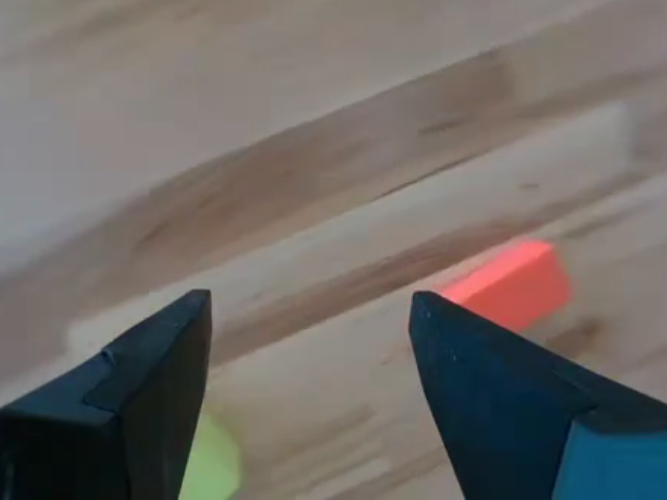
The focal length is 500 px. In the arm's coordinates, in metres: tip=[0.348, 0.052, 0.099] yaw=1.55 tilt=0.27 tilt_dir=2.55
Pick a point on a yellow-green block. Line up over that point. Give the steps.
Yellow-green block: at (215, 464)
Spot straight below the gripper: (261, 242)
Gap right in the image ≈ -0.023 m
Gap up in the image ≈ -0.102 m
Image right, in the arm's axes = (cos(yaw), sin(yaw)) = (cos(1.55), sin(1.55)) = (0.021, 1.000)
Image up, in the arm's axes = (-sin(yaw), cos(yaw)) = (-1.000, 0.021)
Move = gap right × image right + gap up × image up = -0.023 × (0.021, 1.000) + (-0.102) × (-1.000, 0.021) = (0.102, -0.025) m
Goal = tip + move = (0.348, 0.052) + (0.102, -0.025) = (0.450, 0.027) m
Length of the move = √(0.102² + (-0.025)²) = 0.105 m
Lined up before the move (within 0.02 m)? 0.105 ≥ 0.02, so no
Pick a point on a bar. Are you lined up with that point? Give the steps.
Bar: at (512, 282)
Spot straight below the gripper: (261, 242)
Gap right in the image ≈ 0.113 m
Gap up in the image ≈ -0.021 m
Image right, in the arm's axes = (cos(yaw), sin(yaw)) = (cos(1.55), sin(1.55)) = (0.021, 1.000)
Image up, in the arm's axes = (-sin(yaw), cos(yaw)) = (-1.000, 0.021)
Move = gap right × image right + gap up × image up = 0.113 × (0.021, 1.000) + (-0.021) × (-1.000, 0.021) = (0.023, 0.113) m
Goal = tip + move = (0.348, 0.052) + (0.023, 0.113) = (0.371, 0.165) m
Length of the move = √(0.023² + 0.113²) = 0.115 m
Lined up (within 0.02 m)? 0.115 ≥ 0.02, so no
